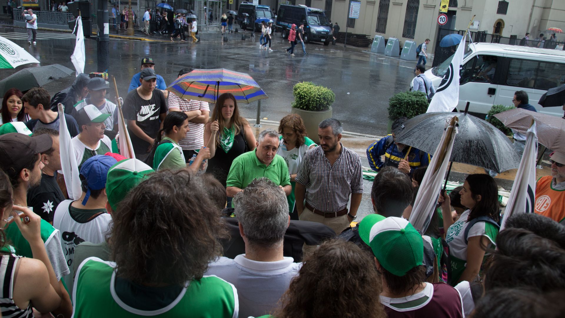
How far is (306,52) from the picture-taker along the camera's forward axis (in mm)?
25922

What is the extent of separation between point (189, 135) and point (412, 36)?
29583 mm

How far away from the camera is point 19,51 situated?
5.48 meters

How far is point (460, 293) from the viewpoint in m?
2.47

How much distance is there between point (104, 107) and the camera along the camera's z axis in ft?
18.6

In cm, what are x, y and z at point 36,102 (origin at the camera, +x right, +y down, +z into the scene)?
(-284, -65, 470)

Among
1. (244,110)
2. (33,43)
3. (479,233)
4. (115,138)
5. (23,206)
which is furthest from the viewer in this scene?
(33,43)

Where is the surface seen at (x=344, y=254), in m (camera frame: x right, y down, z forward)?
(0.26, 0.41, 1.73)

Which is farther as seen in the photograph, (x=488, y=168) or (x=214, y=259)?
(x=488, y=168)

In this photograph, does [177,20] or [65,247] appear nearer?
[65,247]

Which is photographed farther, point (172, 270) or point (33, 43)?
point (33, 43)

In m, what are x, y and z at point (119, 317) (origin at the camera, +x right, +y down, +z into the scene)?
(-0.68, 0.66, 1.69)

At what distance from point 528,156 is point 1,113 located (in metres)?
5.88

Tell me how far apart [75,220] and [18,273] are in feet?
2.34

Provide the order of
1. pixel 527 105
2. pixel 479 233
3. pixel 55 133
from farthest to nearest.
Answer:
pixel 527 105
pixel 55 133
pixel 479 233

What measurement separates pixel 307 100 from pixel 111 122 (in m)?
4.09

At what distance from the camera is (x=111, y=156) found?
3043 millimetres

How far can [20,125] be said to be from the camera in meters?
4.35

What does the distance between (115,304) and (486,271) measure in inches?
63.7

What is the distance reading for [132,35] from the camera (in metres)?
27.3

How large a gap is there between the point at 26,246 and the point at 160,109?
12.7 ft

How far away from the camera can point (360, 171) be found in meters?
4.38

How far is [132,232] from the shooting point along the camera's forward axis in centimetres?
171
